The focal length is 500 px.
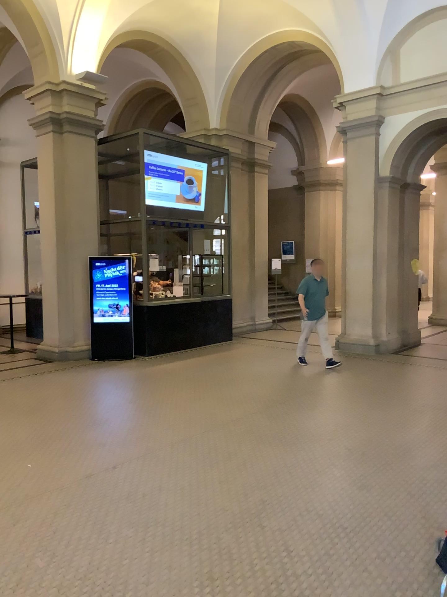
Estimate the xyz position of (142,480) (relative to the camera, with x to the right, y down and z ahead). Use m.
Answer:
(-0.60, 1.41, 3.72)

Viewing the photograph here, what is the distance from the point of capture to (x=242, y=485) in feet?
11.9

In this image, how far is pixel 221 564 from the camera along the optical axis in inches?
106

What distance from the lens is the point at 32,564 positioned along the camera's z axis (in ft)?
8.90

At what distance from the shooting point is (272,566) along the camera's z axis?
2678 mm

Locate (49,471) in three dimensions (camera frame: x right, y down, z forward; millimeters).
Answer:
(-1370, 1411, 3908)

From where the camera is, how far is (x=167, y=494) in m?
3.49

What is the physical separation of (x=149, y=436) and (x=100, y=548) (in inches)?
70.9

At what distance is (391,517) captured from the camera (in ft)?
10.4

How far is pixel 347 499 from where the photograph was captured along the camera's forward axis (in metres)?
3.42

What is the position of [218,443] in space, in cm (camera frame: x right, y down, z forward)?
(-3, 136, 447)

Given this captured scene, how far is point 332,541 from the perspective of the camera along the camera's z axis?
2.91 m

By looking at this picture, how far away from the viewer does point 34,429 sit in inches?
191

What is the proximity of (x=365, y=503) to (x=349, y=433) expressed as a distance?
4.47ft
